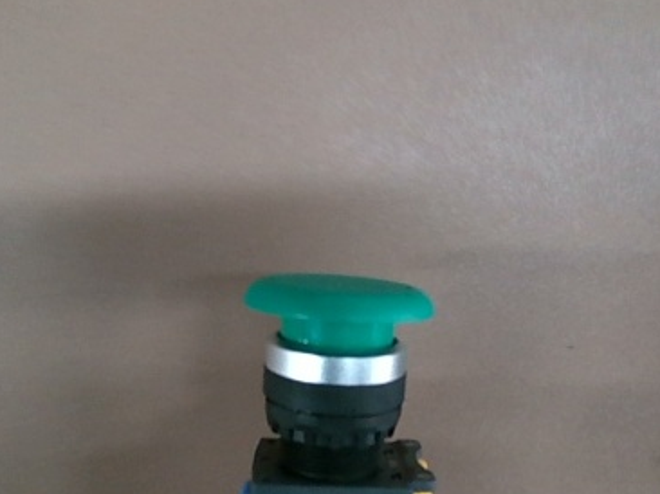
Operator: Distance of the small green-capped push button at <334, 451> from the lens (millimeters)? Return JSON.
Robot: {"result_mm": 136}
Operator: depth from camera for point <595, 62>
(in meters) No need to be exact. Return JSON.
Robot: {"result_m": 0.19}
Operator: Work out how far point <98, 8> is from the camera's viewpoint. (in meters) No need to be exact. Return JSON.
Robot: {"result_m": 0.19}
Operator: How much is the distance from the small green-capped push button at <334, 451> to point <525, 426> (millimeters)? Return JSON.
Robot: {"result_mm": 87}
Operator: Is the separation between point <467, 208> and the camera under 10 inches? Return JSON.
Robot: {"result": true}
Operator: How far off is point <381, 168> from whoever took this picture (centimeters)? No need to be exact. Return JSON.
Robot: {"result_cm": 20}
